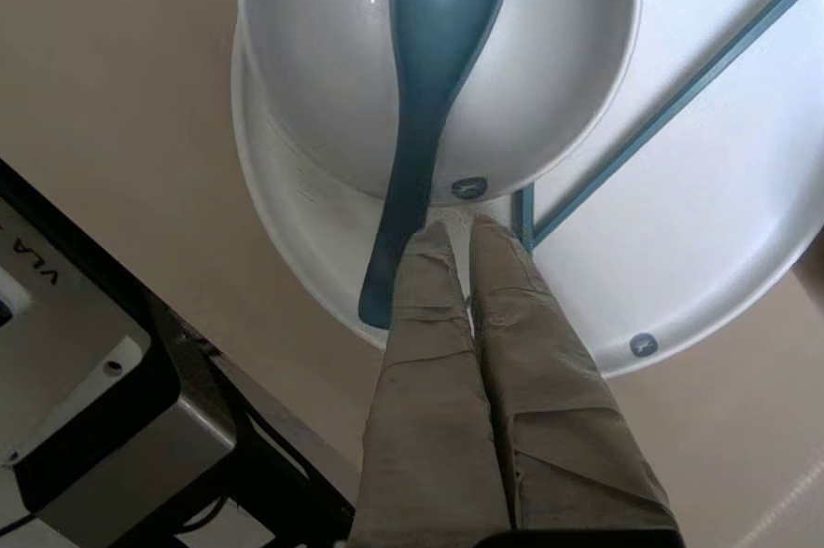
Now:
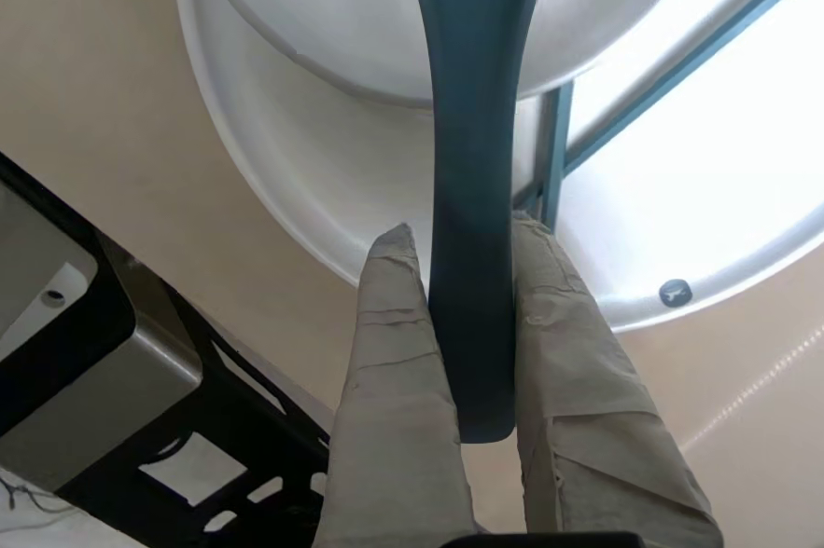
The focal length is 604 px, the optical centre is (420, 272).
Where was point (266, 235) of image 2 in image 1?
[296, 301]
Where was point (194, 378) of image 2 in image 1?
[229, 442]
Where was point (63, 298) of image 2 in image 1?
[121, 368]
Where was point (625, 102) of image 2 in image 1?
[579, 184]
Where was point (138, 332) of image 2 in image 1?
[182, 398]
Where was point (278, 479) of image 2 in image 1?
[302, 547]
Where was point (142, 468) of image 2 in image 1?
[178, 536]
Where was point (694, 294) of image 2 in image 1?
[660, 346]
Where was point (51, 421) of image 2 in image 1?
[100, 484]
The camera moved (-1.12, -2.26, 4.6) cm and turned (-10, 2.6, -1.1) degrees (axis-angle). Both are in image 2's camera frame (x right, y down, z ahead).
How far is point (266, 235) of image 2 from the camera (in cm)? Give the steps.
Same point in image 1: (296, 301)
Lens distortion: small
Corrected for the turn = (296, 301) rotated by (10, -2.6, 1.1) degrees = (267, 192)
Shift in y = 192 − 235 = -43 px
Pixels from centre = 192 − 272 = -80 px
Depth = (focal length × move down − pixels from centre × move ahead) ÷ shift = (604 × (-2.26) − (-80) × 4.6) ÷ (-43) = (-1365.04 − (-368)) ÷ (-43) = -997.04 ÷ (-43) = 23.2 cm
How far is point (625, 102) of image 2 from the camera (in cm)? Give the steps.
Same point in image 1: (579, 184)
Lens distortion: small
Corrected for the turn = (579, 184) rotated by (10, -2.6, 1.1) degrees = (559, 77)
Shift in x = 559 − 625 = -66 px
Pixels from centre = 559 − 420 = 139 px
Depth = (focal length × move right − pixels from centre × move ahead) ÷ shift = (604 × (-1.12) − 139 × 4.6) ÷ (-66) = (-676.48 − 639.4) ÷ (-66) = -1315.88 ÷ (-66) = 19.9 cm
